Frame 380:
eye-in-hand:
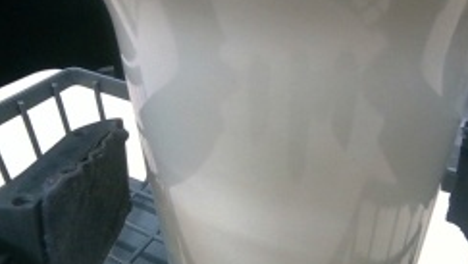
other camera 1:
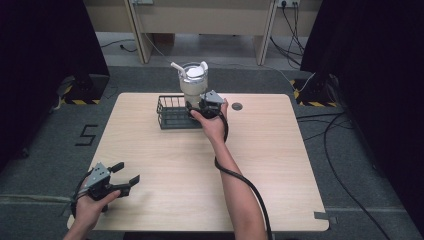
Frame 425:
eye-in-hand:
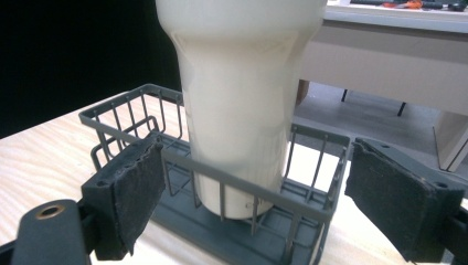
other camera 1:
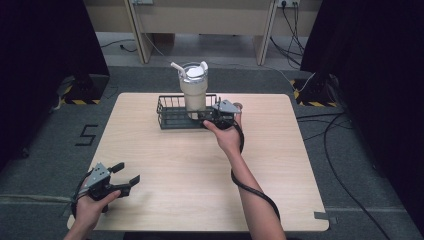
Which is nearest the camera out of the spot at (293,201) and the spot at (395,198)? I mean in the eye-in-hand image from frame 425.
spot at (395,198)

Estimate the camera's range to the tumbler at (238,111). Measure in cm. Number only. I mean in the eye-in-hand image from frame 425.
14.1

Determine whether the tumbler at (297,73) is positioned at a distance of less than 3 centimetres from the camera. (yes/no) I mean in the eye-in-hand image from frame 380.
no

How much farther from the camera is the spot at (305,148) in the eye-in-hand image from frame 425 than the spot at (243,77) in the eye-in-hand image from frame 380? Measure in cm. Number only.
29.1

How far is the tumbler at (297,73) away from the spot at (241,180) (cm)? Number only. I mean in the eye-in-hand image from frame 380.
2.5

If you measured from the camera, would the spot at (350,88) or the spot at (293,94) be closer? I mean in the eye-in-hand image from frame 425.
spot at (293,94)

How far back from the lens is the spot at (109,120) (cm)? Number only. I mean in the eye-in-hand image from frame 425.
41.8

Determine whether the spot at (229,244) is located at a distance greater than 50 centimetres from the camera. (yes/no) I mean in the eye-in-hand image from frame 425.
no

